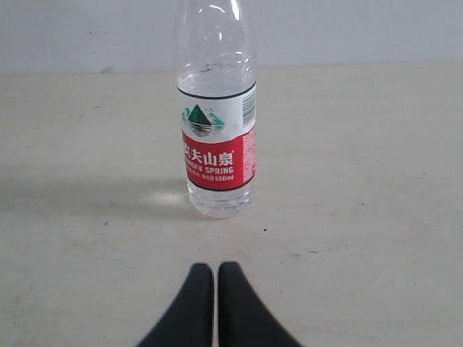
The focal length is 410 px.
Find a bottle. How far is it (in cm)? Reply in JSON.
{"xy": [216, 58], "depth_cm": 31.5}
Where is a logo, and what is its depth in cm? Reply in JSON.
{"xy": [200, 123], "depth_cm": 33.2}
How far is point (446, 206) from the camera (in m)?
0.384
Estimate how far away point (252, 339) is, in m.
0.078
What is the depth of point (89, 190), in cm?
43.2
